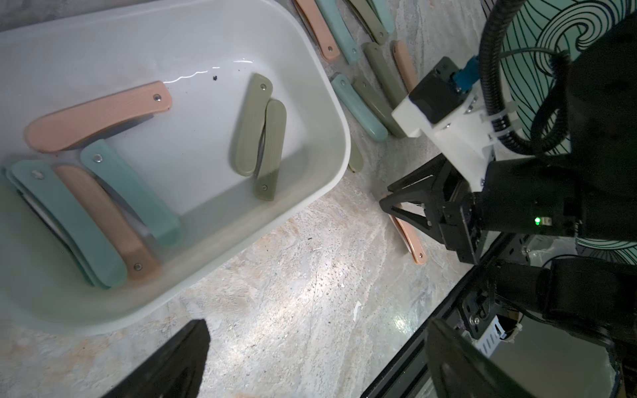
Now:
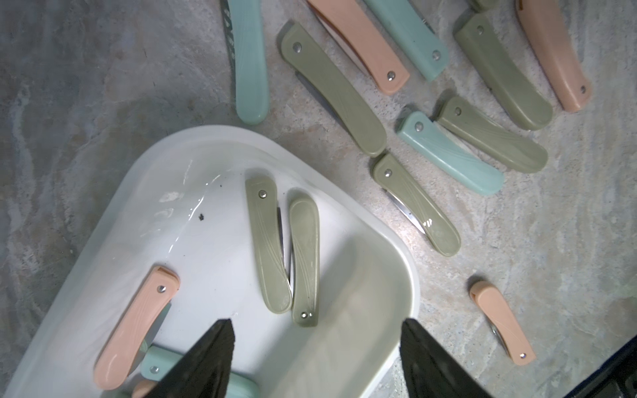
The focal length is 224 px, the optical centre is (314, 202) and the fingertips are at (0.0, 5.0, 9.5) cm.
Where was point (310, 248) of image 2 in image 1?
[278, 139]
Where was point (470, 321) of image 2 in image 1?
[368, 232]
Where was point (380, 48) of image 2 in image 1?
[326, 33]
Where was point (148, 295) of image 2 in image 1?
[143, 94]
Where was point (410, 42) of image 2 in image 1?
[341, 37]
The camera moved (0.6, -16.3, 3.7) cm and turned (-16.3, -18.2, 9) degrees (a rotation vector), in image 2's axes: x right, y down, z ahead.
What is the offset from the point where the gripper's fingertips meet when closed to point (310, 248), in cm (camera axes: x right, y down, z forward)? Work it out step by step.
Match in image 1: (278, 139)
Lens distortion: small
Corrected for the turn = (278, 139) rotated by (16.3, 18.2, -9) degrees = (334, 64)
Parallax in y = 64 - 248 = -184 px
Pixels from centre = 64 - 202 = -138 px
Depth = (focal length * move down - pixels from centre * move ahead) / parallax = (224 * (-16.3) - (-138) * 3.7) / (-184) = (-3651.2 - (-510.6)) / (-184) = -3140.6 / (-184) = 17.1 cm
Right of the camera ≈ -0.3 cm
Down from the camera ≈ 3.3 cm
Offset = (right, down, depth) - fingertips = (-0.3, 3.3, 17.1) - (0.0, 5.0, 9.5) = (-0.3, -1.7, 7.6) cm
If I closed now, would that point be between the fingertips? no
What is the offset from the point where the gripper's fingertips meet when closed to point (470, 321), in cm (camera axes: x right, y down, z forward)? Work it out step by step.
Match in image 1: (368, 232)
Lens distortion: small
Corrected for the turn = (368, 232) rotated by (16.3, 18.2, -9) degrees = (453, 151)
Parallax in y = 151 - 321 = -170 px
Pixels from centre = 151 - 202 = -51 px
Depth = (focal length * move down - pixels from centre * move ahead) / parallax = (224 * (-16.3) - (-51) * 3.7) / (-170) = (-3651.2 - (-188.7)) / (-170) = -3462.5 / (-170) = 20.4 cm
Right of the camera ≈ 14.3 cm
Down from the camera ≈ 10.1 cm
Offset = (right, down, depth) - fingertips = (14.3, 10.1, 20.4) - (0.0, 5.0, 9.5) = (14.3, 5.1, 10.9) cm
If I closed now, would that point be between the fingertips? no
